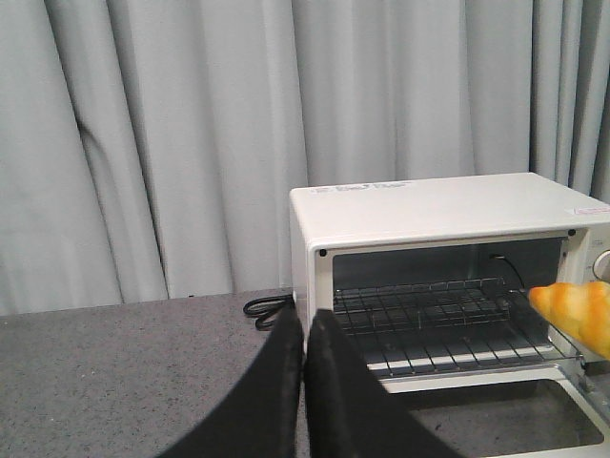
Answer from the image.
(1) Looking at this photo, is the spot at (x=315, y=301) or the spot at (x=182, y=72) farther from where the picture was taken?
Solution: the spot at (x=182, y=72)
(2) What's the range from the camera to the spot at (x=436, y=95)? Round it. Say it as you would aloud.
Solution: seventy-four centimetres
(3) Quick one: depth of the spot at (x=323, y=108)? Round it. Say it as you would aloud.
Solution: seventy-five centimetres
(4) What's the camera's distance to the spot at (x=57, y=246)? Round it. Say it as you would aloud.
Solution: seventy-three centimetres
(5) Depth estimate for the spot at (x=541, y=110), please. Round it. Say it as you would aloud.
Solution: seventy-eight centimetres
